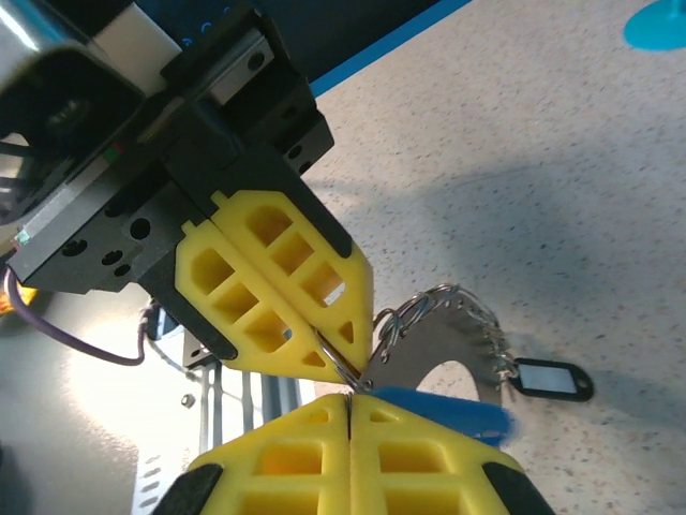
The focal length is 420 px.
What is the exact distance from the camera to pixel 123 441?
14.75 inches

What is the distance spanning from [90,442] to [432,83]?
19.92 inches

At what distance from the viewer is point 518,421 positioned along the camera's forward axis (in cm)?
23.5

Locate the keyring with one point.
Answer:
[430,333]

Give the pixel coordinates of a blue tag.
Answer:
(457, 413)

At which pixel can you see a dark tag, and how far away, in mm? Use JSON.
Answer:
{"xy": [552, 380], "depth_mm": 231}

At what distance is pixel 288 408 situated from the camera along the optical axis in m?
0.32

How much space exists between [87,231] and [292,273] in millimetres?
59

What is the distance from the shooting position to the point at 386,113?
47.2 cm

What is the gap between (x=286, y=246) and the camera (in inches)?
4.67

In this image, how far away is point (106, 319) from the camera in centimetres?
50.9

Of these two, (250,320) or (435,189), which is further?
(435,189)

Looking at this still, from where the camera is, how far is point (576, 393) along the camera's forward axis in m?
0.23

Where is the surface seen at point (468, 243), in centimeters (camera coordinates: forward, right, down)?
(31.9, 9.5, -1.4)

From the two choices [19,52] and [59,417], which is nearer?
[19,52]

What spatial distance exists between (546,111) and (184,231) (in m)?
0.35

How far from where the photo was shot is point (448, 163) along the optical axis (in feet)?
1.24

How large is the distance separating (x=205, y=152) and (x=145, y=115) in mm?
23

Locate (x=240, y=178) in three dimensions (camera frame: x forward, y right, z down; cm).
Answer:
(11.7, -2.9, -2.3)

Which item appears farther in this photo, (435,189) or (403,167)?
(403,167)
